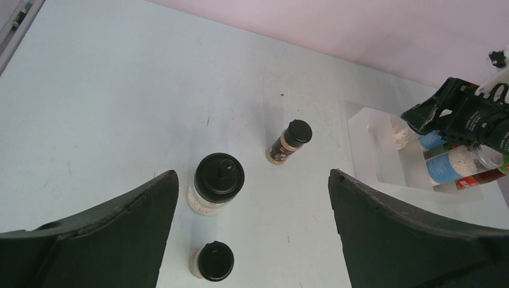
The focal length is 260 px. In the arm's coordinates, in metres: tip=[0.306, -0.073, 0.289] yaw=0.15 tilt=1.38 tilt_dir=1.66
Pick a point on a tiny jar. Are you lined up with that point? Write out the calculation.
Tiny jar: at (216, 184)
Where the gripper would land, going straight down: (193, 240)
Error right in the picture ≈ 0.009 m
Error up in the picture ≈ 0.051 m
Picture right, in the arm's axes = (cos(yaw), sin(yaw)) = (cos(0.15), sin(0.15)) = (0.989, 0.149)
Picture up, in the arm's axes = (-sin(yaw), cos(yaw)) = (-0.149, 0.989)
Move = error right * picture right + error up * picture up = 0.009 * (0.989, 0.149) + 0.051 * (-0.149, 0.989) = (0.001, 0.052) m
Goal = tip + move = (0.306, -0.073) + (0.001, 0.052) = (0.307, -0.021) m
Distance to move = sqrt(0.001^2 + 0.052^2) = 0.052 m
Lined up (within 0.02 m)? 0.052 >= 0.02, so no
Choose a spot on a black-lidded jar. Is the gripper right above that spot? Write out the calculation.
Black-lidded jar: at (296, 136)
Where the gripper would land, going straight down: (193, 240)
Error right in the picture ≈ 0.127 m
Error up in the picture ≈ 0.143 m
Picture right, in the arm's axes = (cos(yaw), sin(yaw)) = (cos(0.15), sin(0.15)) = (0.989, 0.149)
Picture up, in the arm's axes = (-sin(yaw), cos(yaw)) = (-0.149, 0.989)
Move = error right * picture right + error up * picture up = 0.127 * (0.989, 0.149) + 0.143 * (-0.149, 0.989) = (0.104, 0.160) m
Goal = tip + move = (0.306, -0.073) + (0.104, 0.160) = (0.410, 0.087) m
Distance to move = sqrt(0.104^2 + 0.160^2) = 0.191 m
Lined up (within 0.02 m)? 0.191 >= 0.02, so no
